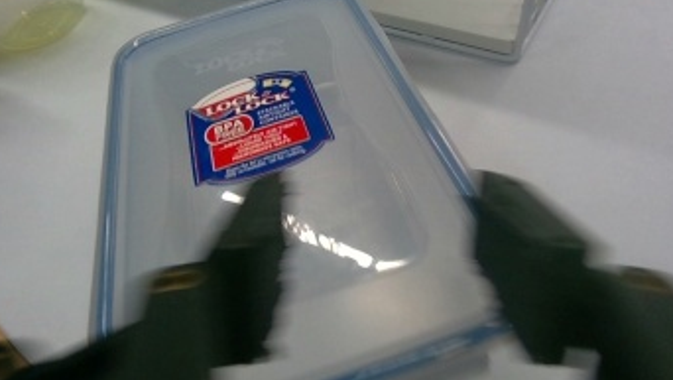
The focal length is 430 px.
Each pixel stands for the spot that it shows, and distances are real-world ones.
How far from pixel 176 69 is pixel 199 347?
16.6 centimetres

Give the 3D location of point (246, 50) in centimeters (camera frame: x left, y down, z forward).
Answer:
(4.1, -6.4, 19.3)

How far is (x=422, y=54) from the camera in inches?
11.00

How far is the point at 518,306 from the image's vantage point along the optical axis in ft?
0.257

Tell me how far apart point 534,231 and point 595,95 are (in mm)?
206

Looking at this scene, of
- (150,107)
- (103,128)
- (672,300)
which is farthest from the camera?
(103,128)

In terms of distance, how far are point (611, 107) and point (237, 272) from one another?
23.8cm

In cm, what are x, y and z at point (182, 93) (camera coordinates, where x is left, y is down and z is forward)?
(6.6, -4.1, 18.3)

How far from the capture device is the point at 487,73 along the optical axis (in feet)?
0.853

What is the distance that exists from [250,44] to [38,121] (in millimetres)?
200

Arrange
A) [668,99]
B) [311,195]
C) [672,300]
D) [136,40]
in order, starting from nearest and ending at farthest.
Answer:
[672,300] → [311,195] → [136,40] → [668,99]

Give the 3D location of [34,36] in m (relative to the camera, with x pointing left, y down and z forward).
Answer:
(0.248, -0.126, 0.350)

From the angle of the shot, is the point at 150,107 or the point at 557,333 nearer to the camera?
the point at 557,333

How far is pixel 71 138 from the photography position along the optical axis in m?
0.284

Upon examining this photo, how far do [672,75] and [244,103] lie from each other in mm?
238

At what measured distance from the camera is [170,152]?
16.6cm

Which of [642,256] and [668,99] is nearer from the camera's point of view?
[642,256]

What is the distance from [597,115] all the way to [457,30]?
96 millimetres

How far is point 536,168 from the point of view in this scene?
216mm

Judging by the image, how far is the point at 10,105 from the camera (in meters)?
0.316

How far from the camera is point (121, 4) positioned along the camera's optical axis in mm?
378

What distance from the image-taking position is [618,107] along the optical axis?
229 millimetres

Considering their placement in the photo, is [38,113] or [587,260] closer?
[587,260]
